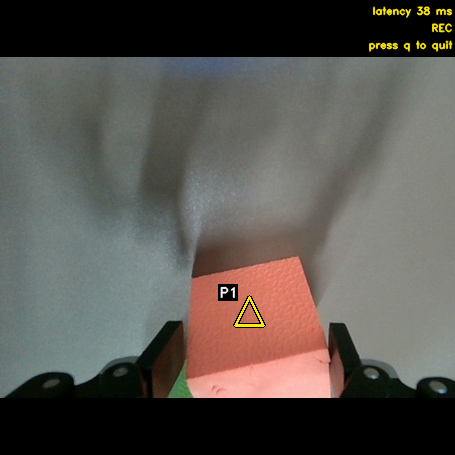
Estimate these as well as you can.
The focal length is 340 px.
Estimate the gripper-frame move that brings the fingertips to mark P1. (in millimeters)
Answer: 2 millimetres left, 22 millimetres up and 12 millimetres back in the hand's frame.
